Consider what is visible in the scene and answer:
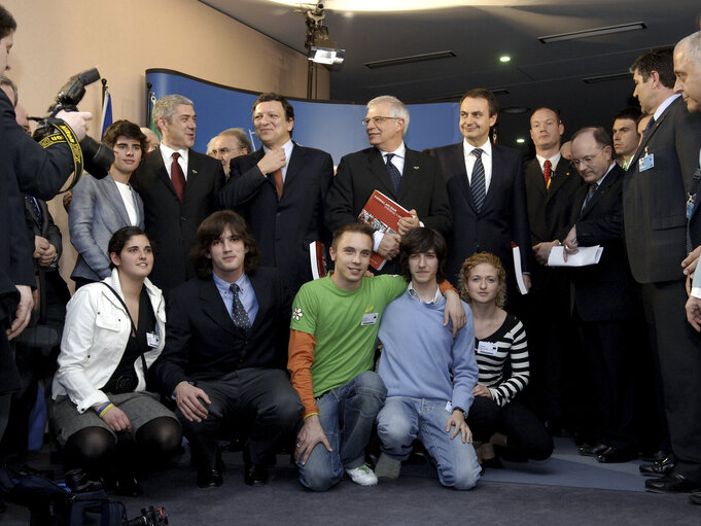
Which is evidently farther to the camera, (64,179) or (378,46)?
(378,46)

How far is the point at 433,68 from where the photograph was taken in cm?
822

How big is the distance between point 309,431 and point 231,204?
1.24m

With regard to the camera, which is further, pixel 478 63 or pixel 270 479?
pixel 478 63

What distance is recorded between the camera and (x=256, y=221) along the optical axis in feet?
12.1

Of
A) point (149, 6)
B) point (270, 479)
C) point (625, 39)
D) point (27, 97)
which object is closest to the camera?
point (270, 479)

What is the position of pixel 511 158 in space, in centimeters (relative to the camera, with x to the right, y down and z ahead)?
(83, -54, 380)

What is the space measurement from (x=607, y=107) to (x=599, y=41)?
2.86 meters

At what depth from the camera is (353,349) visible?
329cm

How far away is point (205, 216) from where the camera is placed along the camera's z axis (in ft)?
12.5

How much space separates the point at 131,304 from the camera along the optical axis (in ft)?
10.5

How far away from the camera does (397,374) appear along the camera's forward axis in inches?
128

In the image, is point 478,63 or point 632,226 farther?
point 478,63

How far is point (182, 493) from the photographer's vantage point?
289 cm

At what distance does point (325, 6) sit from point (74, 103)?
474 cm

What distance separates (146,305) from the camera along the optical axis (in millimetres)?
3242

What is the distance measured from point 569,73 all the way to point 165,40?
477 cm

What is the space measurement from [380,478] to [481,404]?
1.80ft

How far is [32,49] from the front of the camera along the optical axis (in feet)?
15.2

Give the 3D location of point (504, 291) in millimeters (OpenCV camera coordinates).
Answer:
(751, 140, 3558)

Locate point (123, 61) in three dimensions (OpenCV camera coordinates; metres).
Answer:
(-1.71, -1.52, 5.52)

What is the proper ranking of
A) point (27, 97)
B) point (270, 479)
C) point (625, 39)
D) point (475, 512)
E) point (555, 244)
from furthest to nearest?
point (625, 39)
point (27, 97)
point (555, 244)
point (270, 479)
point (475, 512)

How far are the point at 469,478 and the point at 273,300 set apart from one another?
45.0 inches
